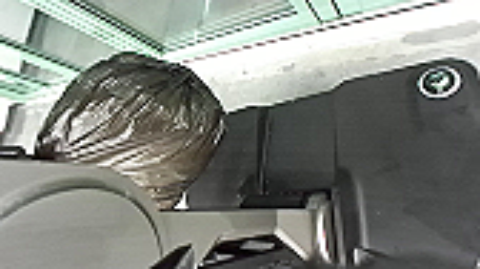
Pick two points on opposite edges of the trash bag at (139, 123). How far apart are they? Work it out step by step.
True size ~ 22.4 cm
Endpoints: (64, 92), (212, 154)
Size in the image = sqrt((212 - 64)**2 + (154 - 92)**2) = 160 px
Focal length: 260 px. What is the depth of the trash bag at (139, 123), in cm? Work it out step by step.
Distance from the camera = focal length * true size / size in the image = 260 * 22.4 / 160 = 36.4 cm
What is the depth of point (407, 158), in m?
0.423
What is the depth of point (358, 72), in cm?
78.2
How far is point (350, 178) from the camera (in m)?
0.446
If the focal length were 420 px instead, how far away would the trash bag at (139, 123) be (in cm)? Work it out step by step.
Distance from the camera = focal length * true size / size in the image = 420 * 22.4 / 160 = 58.8 cm
